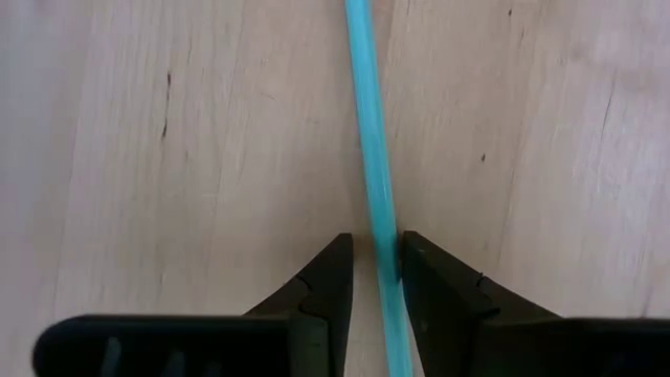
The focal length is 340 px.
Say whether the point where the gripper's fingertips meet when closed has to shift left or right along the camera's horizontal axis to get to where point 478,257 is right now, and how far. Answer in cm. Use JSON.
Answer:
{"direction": "right", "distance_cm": 3.1}

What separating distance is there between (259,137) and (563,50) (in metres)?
0.090

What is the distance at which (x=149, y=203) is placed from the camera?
0.310ft

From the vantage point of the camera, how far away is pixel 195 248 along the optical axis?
0.096 metres

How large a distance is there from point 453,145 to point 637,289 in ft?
0.239

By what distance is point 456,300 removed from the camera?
6.4cm

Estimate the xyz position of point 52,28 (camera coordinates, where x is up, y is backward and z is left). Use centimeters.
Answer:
(4.4, -9.0, 7.6)

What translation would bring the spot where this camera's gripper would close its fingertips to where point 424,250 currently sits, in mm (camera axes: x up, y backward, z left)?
(4, 25, -11)

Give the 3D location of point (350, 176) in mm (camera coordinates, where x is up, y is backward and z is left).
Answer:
(4, -96, -3)

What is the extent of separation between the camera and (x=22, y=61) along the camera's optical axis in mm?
90

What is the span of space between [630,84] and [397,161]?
0.236 feet

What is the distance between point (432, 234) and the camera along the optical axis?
3.88 inches

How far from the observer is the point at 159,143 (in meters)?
0.093

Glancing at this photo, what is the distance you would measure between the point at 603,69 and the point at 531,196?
0.042 metres

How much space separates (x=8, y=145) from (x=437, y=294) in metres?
0.117

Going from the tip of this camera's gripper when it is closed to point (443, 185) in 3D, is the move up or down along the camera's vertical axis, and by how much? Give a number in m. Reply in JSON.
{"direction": "up", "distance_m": 0.021}

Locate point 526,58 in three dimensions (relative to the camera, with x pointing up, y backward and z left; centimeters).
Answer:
(3.8, -9.6, -5.4)

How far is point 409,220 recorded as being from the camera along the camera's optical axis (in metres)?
0.098

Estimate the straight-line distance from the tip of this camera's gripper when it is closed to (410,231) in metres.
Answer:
0.018

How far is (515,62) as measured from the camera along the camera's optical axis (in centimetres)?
9.6

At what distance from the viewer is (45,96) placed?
91 mm

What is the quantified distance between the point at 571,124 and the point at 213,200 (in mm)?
105
